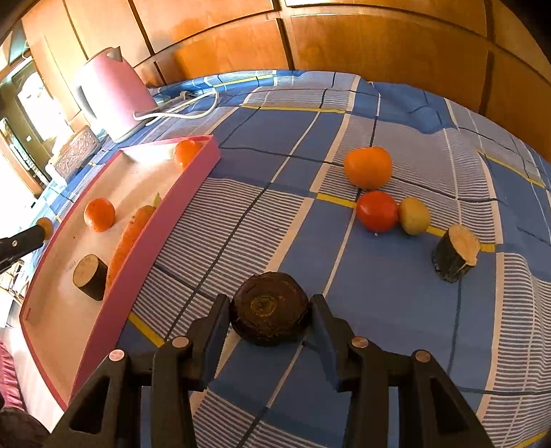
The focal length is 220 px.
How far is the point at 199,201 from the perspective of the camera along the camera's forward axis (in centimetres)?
20.3

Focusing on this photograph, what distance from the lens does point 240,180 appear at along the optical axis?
209 mm

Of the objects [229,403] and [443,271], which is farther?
[443,271]

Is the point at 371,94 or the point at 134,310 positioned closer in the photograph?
the point at 134,310

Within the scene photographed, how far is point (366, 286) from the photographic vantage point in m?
0.125

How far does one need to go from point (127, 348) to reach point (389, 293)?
0.188 meters

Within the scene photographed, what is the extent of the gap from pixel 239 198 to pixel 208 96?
0.349 m

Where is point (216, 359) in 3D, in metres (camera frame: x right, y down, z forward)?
(-0.025, 0.056, 0.078)

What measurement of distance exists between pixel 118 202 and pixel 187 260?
160mm

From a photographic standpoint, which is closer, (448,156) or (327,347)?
(327,347)

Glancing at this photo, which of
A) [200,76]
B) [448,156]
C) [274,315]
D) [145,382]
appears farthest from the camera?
[200,76]

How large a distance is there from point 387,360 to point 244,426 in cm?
8.5

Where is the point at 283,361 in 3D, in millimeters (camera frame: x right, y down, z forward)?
(5, 75, 105)

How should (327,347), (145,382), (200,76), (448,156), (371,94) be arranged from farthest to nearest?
(200,76), (371,94), (448,156), (327,347), (145,382)

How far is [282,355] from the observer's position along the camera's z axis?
0.352ft

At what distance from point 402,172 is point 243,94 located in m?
0.308

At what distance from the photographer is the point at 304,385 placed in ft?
0.308

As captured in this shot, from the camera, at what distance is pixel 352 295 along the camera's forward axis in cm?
12.4

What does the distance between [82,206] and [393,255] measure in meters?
0.365

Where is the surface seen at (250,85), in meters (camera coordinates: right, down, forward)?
(-0.050, -0.298, 0.405)

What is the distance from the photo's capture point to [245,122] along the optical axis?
0.283 metres

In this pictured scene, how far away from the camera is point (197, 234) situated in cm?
17.4

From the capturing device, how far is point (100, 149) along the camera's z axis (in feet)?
1.559
